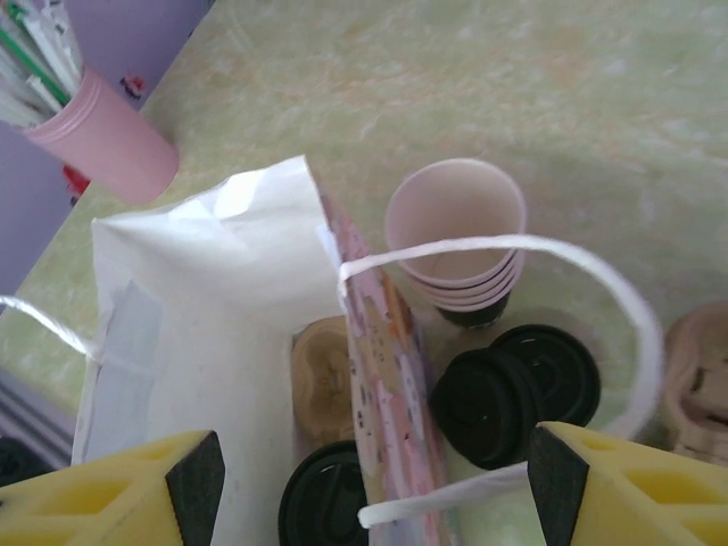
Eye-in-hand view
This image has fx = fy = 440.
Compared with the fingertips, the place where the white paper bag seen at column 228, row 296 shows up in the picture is higher.
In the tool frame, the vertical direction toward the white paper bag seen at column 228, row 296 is down.
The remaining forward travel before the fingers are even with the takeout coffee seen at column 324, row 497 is 11.4 cm.
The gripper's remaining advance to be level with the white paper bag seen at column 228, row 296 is 19.8 cm.
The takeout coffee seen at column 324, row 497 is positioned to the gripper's left.
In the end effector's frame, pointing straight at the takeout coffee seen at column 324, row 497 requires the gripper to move down.
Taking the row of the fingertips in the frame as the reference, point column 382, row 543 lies below it.
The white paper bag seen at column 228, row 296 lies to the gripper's left.
